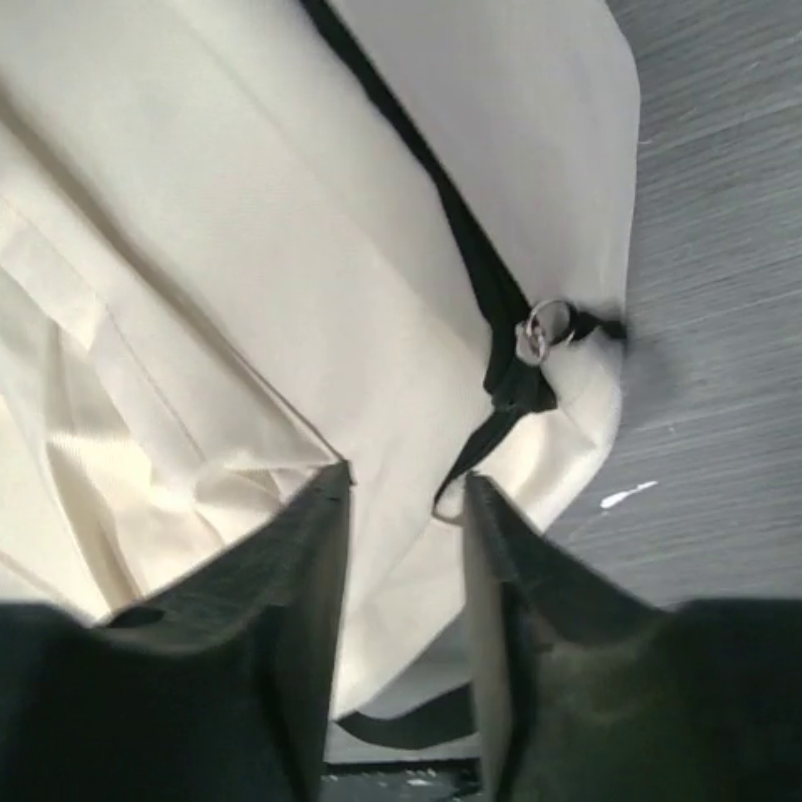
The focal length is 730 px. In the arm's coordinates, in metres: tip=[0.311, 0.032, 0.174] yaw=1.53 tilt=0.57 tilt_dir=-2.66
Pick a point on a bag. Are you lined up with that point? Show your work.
Bag: at (101, 301)
Where the gripper would land: (495, 350)
Error right in the picture: about -0.135 m
Error up in the picture: about 0.009 m
Picture right, in the arm's axes = (cos(yaw), sin(yaw)) = (cos(1.53), sin(1.53)) = (0.041, 0.999)
Picture up, in the arm's axes = (-sin(yaw), cos(yaw)) = (-0.999, 0.041)
Move = error right * picture right + error up * picture up = -0.135 * (0.041, 0.999) + 0.009 * (-0.999, 0.041) = (-0.015, -0.134) m
Goal = tip + move = (0.311, 0.032) + (-0.015, -0.134) = (0.296, -0.102) m
Distance to move = sqrt((-0.015)^2 + (-0.134)^2) = 0.135 m
Lined up (within 0.02 m)? 0.135 >= 0.02, so no
